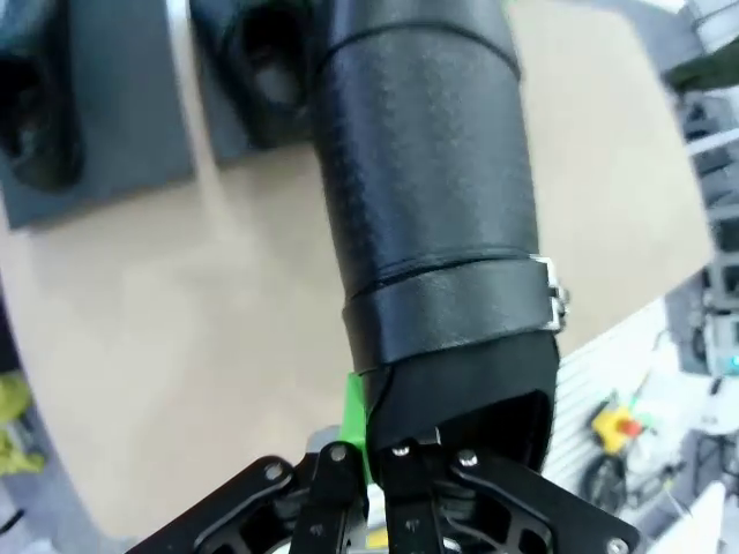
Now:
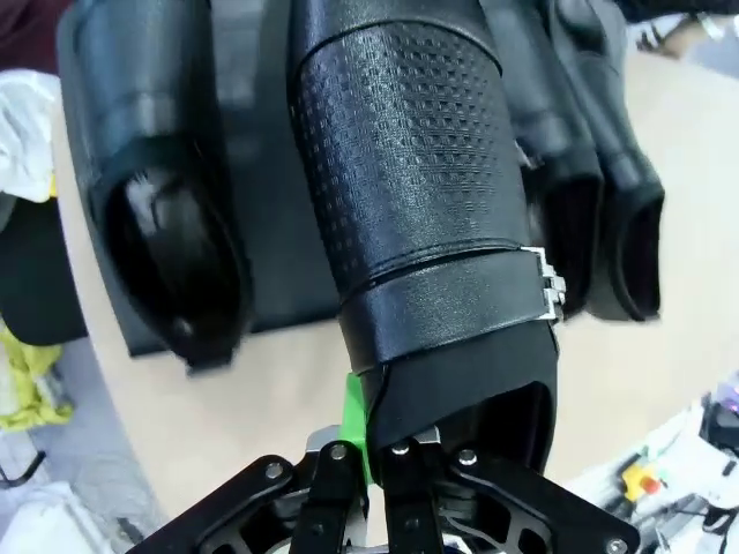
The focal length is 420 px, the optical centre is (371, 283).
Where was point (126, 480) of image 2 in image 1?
[103, 534]
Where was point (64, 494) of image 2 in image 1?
[46, 551]
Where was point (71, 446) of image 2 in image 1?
[48, 501]
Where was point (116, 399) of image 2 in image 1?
[9, 304]
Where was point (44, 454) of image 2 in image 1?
[23, 511]
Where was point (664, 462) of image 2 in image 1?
[642, 406]
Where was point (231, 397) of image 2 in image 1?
[92, 290]
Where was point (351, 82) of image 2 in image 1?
moved
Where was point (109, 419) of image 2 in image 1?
hidden
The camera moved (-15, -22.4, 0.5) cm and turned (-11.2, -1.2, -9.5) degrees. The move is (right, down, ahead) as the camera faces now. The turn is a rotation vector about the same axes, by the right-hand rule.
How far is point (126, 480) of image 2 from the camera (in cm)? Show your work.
In image 1: (103, 534)
Lens distortion: too large to triangulate
Depth by eye: about 124.3 cm
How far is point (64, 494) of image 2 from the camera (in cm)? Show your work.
In image 1: (46, 551)
Lens distortion: too large to triangulate
Depth by eye: about 117.3 cm
